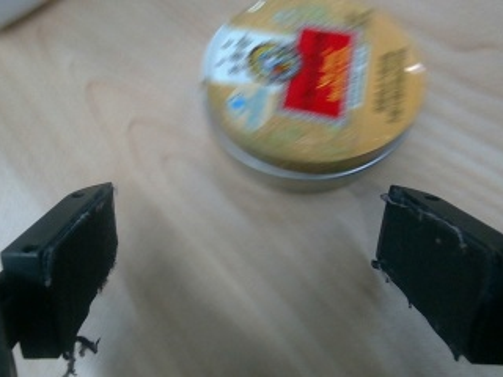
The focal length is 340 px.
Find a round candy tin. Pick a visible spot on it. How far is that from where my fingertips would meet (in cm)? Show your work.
Where the fingertips would meet: at (240, 208), depth ≈ 11.2 cm
Round candy tin: at (315, 68), depth ≈ 11.1 cm
Forward = object depth - fingertip depth = 11.1 - 11.2 = -0.1 cm
Right of the fingertips ≈ 2.4 cm
Down from the fingertips ≈ -4.6 cm
Straight-line distance = √(forward² + right² + down²) = √((-0.1)² + 2.4² + (-4.6)²) = 5.2 cm
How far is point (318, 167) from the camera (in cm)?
10.2
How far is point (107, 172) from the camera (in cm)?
12.7
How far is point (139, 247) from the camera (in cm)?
11.5
